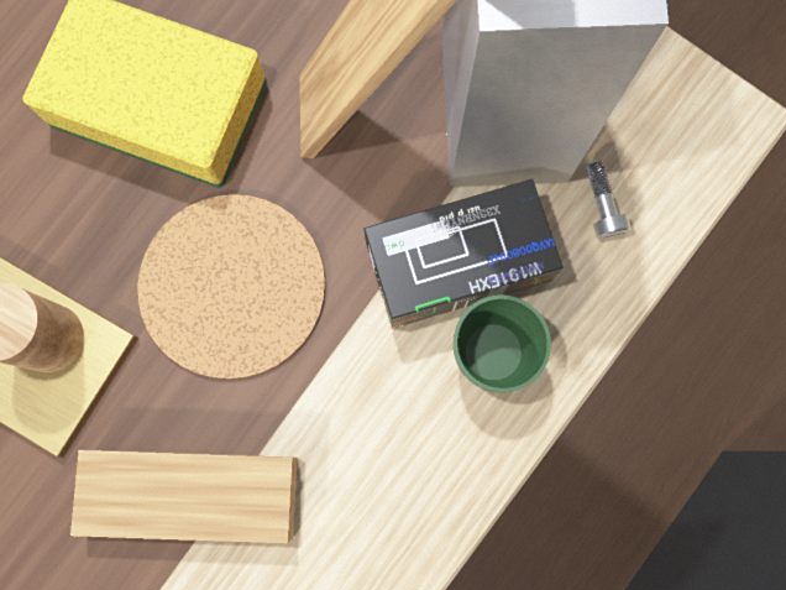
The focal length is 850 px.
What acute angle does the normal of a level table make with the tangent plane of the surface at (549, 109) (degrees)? 0
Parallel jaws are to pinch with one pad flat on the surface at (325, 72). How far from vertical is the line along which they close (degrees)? 67
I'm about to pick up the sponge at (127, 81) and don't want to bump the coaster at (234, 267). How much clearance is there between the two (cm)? 0.6
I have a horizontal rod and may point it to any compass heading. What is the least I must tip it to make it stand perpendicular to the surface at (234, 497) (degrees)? 90
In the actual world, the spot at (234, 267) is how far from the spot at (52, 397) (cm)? 11.6
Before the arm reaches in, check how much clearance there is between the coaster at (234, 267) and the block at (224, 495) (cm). 4.0
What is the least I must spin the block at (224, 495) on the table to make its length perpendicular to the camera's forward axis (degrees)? 2
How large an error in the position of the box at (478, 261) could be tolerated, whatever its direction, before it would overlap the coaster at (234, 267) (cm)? 2.6
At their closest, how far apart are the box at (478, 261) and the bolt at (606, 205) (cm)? 3.0
